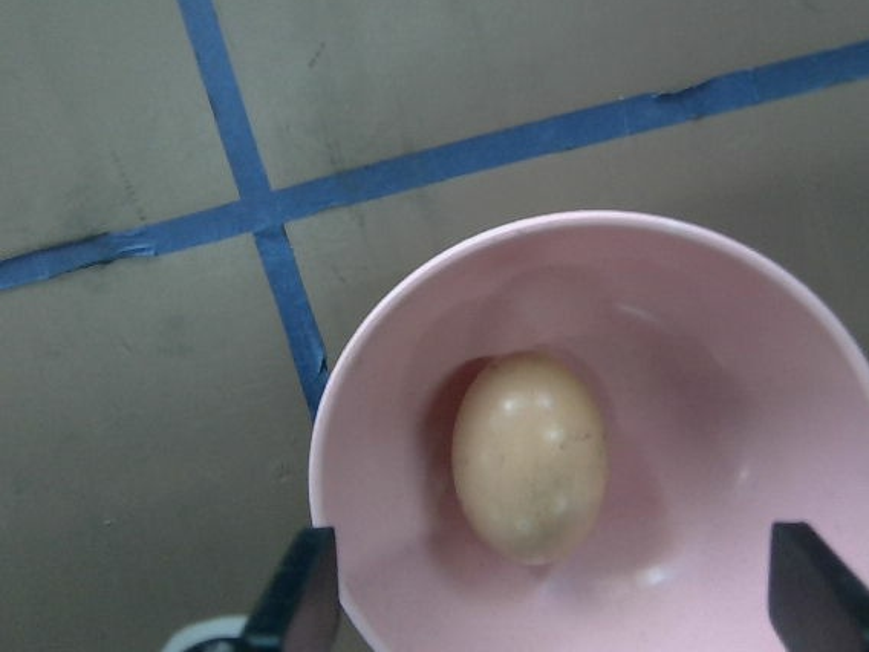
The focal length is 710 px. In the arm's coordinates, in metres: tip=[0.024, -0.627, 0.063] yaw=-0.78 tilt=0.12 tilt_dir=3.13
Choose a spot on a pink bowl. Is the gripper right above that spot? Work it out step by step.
Pink bowl: at (750, 421)
Where the gripper would land: (549, 490)
Gap right in the image ≈ 0.055 m
Gap up in the image ≈ 0.013 m
Image right, in the arm's axes = (cos(yaw), sin(yaw)) = (cos(-0.78), sin(-0.78)) = (0.711, -0.703)
Image up, in the arm's axes = (-sin(yaw), cos(yaw)) = (0.703, 0.711)
Move = gap right × image right + gap up × image up = 0.055 × (0.711, -0.703) + 0.013 × (0.703, 0.711) = (0.048, -0.029) m
New position = tip + move = (0.024, -0.627) + (0.048, -0.029) = (0.072, -0.656) m
Distance to move = √(0.048² + (-0.029)²) = 0.056 m
Lined up (within 0.02 m)? 0.056 ≥ 0.02, so no
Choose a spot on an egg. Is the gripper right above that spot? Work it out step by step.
Egg: at (528, 436)
Where the gripper would land: (549, 490)
Gap right in the image ≈ -0.006 m
Gap up in the image ≈ 0.013 m
Image right, in the arm's axes = (cos(yaw), sin(yaw)) = (cos(-0.78), sin(-0.78)) = (0.711, -0.703)
Image up, in the arm's axes = (-sin(yaw), cos(yaw)) = (0.703, 0.711)
Move = gap right × image right + gap up × image up = -0.006 × (0.711, -0.703) + 0.013 × (0.703, 0.711) = (0.005, 0.013) m
New position = tip + move = (0.024, -0.627) + (0.005, 0.013) = (0.029, -0.614) m
Distance to move = √(0.005² + 0.013²) = 0.014 m
Lined up (within 0.02 m)? 0.014 < 0.02, so yes
